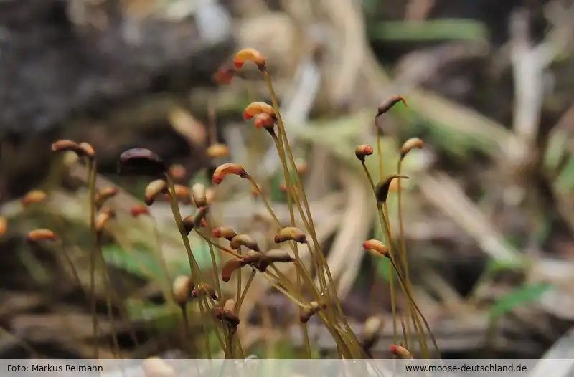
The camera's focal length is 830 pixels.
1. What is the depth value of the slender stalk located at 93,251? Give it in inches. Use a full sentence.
In camera coordinates, the slender stalk located at 93,251 has a depth of 2.0 in.
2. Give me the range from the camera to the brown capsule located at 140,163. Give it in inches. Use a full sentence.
Along the camera's viewing axis, the brown capsule located at 140,163 is 1.6 in out.
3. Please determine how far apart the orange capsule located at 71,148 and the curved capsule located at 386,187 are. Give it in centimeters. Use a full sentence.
The orange capsule located at 71,148 and the curved capsule located at 386,187 sit about 1.7 cm from each other.
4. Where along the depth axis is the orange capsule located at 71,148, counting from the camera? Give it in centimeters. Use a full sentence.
The orange capsule located at 71,148 lies at roughly 4.5 cm from the camera.
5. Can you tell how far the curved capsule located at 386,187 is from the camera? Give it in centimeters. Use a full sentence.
The curved capsule located at 386,187 lies at roughly 4.3 cm from the camera.
